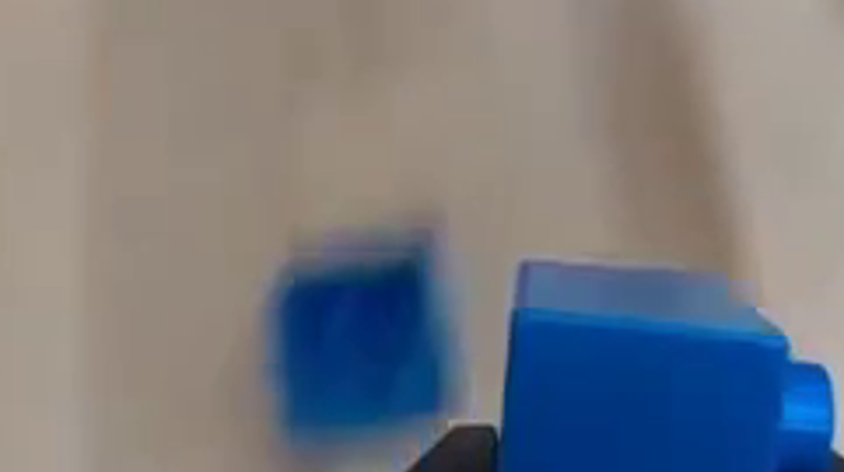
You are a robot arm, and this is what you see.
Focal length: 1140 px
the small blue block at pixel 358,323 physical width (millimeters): 32
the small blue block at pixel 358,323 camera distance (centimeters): 21.8
